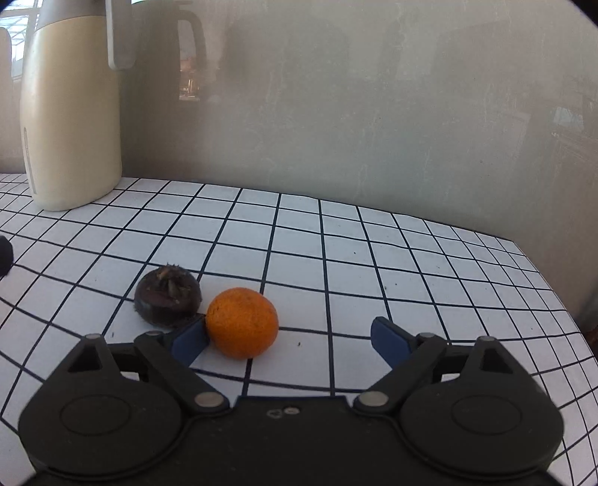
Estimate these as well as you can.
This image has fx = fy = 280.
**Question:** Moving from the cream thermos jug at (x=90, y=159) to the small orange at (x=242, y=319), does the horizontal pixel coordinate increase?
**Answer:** yes

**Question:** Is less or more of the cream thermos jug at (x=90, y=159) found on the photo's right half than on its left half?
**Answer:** less

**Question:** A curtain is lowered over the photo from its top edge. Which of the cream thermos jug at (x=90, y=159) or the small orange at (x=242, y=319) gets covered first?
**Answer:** the cream thermos jug

